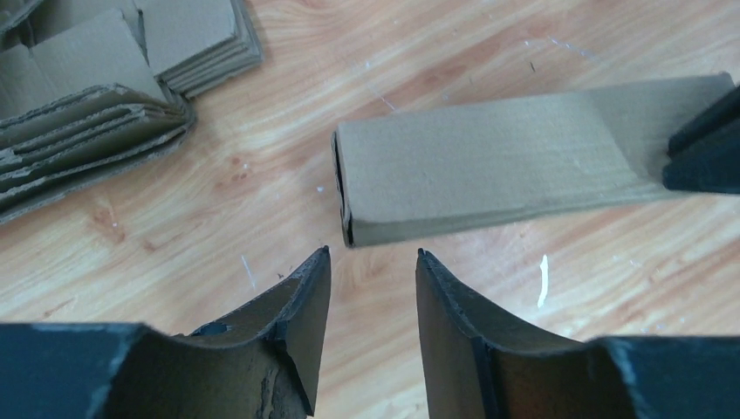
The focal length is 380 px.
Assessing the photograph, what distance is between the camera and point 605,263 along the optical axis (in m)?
0.254

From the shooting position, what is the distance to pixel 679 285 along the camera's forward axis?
0.256 metres

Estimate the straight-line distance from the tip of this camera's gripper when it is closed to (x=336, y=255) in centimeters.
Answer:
10.2

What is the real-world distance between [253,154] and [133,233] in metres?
0.093

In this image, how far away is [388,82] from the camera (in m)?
0.253

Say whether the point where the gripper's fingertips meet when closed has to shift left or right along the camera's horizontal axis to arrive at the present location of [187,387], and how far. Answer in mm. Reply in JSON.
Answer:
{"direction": "left", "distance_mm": 19}

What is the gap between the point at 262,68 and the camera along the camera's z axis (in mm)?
250

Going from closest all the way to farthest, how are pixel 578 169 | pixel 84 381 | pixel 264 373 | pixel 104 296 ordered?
pixel 84 381, pixel 264 373, pixel 578 169, pixel 104 296

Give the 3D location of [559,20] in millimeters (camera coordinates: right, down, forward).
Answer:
(127, -133, 259)

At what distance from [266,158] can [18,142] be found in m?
0.120

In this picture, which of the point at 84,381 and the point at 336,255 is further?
the point at 336,255

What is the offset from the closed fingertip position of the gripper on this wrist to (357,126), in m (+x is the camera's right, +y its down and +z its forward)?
(-0.007, -0.053, 0.007)

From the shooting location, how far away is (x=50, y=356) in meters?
0.032

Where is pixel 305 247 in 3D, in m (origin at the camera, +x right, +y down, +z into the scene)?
(-0.046, 0.023, 0.247)

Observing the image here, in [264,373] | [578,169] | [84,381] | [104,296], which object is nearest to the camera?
[84,381]

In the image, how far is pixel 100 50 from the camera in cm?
21.2

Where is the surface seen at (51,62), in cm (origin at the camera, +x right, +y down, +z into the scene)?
(-18.6, -8.6, 21.3)

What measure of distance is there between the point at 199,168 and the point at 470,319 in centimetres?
22.0

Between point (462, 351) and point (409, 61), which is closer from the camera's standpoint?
point (462, 351)

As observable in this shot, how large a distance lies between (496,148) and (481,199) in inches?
0.95

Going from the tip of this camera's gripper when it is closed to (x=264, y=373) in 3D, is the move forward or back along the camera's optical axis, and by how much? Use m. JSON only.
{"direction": "back", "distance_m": 0.091}

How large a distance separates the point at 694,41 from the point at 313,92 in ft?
0.881

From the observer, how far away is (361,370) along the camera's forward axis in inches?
9.68

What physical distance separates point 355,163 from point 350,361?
15.1 centimetres

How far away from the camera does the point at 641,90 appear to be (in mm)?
166

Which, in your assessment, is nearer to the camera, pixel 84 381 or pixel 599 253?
pixel 84 381

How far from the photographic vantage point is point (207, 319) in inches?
9.58
